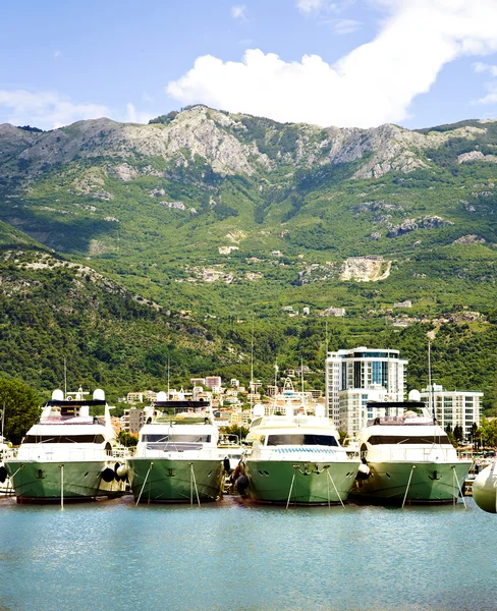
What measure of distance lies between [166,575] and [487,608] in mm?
14046

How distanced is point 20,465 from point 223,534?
19.3 meters

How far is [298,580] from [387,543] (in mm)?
11013

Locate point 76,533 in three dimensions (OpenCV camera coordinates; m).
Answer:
(-9.02, 11.96, 60.16)

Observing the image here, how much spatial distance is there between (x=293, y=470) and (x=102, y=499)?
651 inches

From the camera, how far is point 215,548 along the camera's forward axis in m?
55.2

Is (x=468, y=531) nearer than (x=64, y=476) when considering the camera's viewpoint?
Yes

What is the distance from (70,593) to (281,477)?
27.1m

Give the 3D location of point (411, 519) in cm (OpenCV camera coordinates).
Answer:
(954, 1251, 6681)

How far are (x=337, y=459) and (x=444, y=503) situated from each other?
9111 millimetres

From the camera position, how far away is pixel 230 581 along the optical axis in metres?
46.9

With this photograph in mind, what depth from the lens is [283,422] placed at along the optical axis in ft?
252

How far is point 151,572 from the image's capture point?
48.9 m

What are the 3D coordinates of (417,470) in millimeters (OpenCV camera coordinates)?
(10819, 10623, 73500)

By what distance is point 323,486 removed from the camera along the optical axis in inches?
2761

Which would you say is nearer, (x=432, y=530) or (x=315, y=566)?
(x=315, y=566)

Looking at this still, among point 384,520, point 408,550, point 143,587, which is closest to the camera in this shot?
point 143,587

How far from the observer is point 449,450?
75500mm

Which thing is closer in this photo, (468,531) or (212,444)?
(468,531)

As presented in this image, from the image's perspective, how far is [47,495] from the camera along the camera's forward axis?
73.6 meters

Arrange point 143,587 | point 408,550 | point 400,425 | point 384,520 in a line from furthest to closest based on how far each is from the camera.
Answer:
point 400,425 → point 384,520 → point 408,550 → point 143,587

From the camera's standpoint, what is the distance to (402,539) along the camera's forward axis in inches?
2311

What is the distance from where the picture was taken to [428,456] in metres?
74.5
